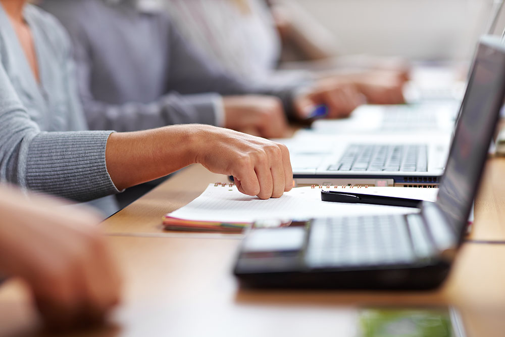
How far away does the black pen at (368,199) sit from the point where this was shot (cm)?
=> 96.4cm from the camera.
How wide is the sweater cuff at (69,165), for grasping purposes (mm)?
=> 98mm wide.
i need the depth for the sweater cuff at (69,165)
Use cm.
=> The sweater cuff at (69,165) sits about 102.6cm away.
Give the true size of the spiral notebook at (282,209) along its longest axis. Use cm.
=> I'd put the spiral notebook at (282,209) at 31.0cm.
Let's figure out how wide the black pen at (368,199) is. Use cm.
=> 0.9cm wide.
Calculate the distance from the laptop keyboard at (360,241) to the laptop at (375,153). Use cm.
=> That's roughly 46.0cm.
